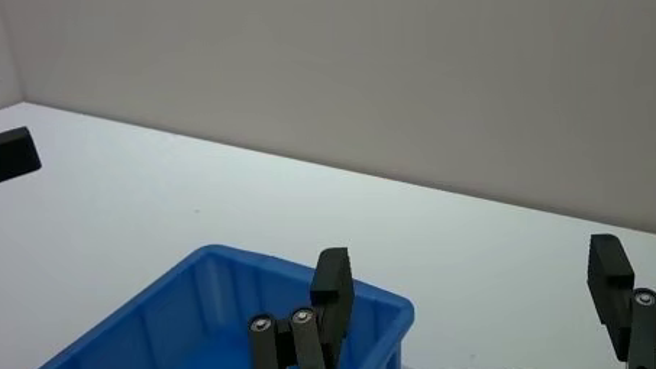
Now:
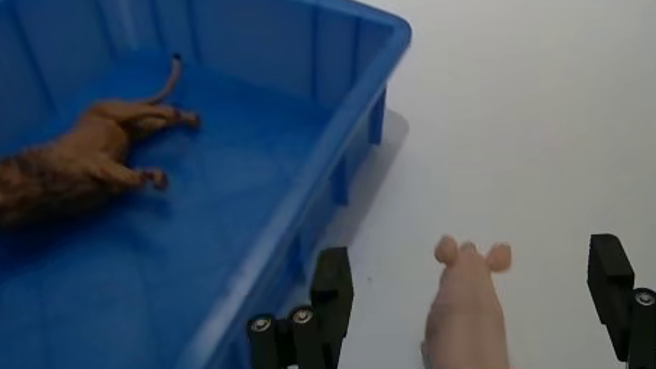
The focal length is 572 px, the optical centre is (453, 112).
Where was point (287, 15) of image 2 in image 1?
hidden
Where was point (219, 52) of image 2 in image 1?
hidden
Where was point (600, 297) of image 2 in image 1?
on the gripper
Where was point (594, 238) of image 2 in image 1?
on the gripper
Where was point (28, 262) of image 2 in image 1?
out of view
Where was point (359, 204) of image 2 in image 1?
out of view
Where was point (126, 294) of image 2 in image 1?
out of view
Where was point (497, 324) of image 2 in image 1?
out of view
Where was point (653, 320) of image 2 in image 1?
on the gripper
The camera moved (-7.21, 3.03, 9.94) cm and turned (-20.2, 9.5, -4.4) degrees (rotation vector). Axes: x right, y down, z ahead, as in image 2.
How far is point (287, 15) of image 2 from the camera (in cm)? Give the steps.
Same point in image 1: hidden, so can't triangulate
Depth ≈ 29.4 cm
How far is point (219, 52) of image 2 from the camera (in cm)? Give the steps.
Same point in image 1: hidden, so can't triangulate
Depth ≈ 32.3 cm
